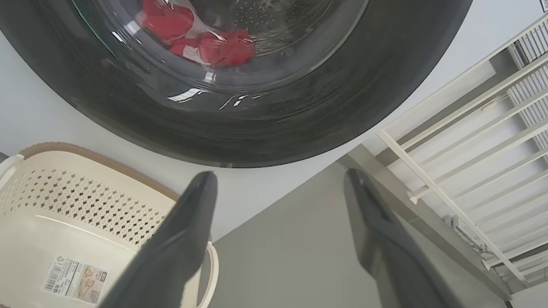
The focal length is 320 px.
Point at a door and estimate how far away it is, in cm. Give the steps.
Position in the image: (417, 62)
Opposite edges: (3, 33), (457, 33)
Size in pixels = 457 - 3 = 454 px
Physical size ≈ 47.4 cm
Distance from the camera = focal length · physical size / size in pixels = 320 · 47.4 / 454 = 33.4 cm
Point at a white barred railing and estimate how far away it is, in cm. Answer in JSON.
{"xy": [515, 160], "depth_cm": 170.1}
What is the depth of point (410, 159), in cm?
163.8
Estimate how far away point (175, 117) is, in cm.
40.8
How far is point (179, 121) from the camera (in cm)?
40.9
